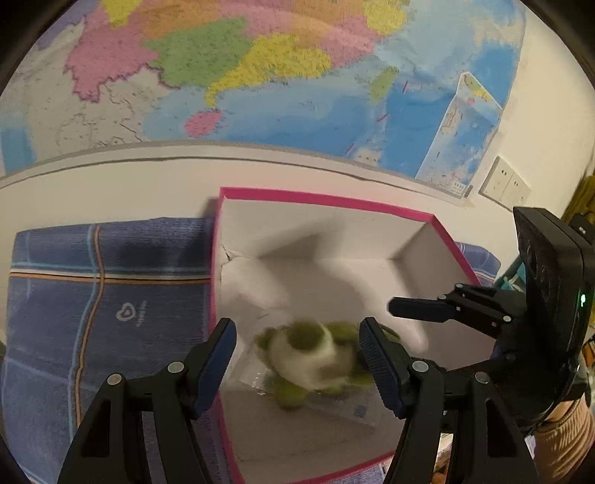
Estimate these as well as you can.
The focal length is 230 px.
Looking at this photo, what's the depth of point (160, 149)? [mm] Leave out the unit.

185

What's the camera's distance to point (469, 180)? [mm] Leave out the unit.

294

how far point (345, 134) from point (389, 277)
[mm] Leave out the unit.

219

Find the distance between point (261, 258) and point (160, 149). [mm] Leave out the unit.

183

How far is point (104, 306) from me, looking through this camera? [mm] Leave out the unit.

199

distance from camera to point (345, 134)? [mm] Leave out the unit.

219

